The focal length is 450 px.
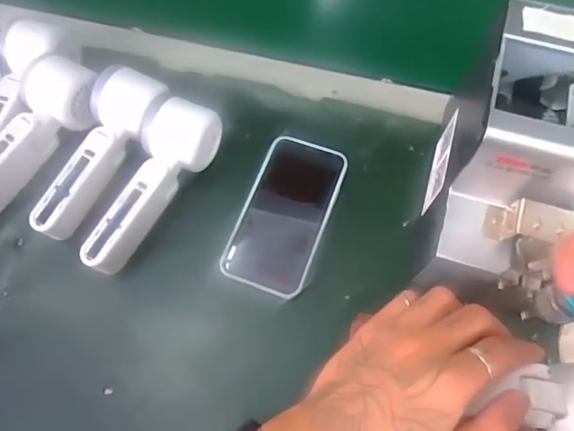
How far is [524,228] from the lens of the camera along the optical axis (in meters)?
0.29

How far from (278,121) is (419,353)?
0.26m

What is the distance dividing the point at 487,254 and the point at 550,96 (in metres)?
0.13

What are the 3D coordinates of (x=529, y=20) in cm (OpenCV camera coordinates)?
(16.1, -13.0, 29.8)

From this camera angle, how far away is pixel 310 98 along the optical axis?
0.45 metres

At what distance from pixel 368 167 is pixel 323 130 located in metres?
0.06

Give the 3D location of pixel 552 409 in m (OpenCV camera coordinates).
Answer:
(0.170, 0.125, 0.288)

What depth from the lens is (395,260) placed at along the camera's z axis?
0.41m

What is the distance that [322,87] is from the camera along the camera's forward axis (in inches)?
17.97

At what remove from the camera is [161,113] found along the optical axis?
0.38 meters

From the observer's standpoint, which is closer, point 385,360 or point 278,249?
point 385,360

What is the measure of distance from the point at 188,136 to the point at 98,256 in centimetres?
12.4

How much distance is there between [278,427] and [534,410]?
0.542ft

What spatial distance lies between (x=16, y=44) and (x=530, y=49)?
1.398 feet

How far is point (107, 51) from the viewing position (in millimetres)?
455

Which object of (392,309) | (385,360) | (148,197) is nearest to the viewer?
(385,360)

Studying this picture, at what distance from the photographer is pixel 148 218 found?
0.38 meters

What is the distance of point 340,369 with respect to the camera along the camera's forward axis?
0.961 ft

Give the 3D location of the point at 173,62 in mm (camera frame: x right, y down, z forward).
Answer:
(-115, -156, 458)

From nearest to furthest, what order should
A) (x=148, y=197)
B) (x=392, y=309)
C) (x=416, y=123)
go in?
(x=392, y=309) < (x=148, y=197) < (x=416, y=123)

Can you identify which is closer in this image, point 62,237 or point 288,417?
point 288,417

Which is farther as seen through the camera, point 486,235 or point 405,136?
point 405,136

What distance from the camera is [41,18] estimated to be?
0.43 meters
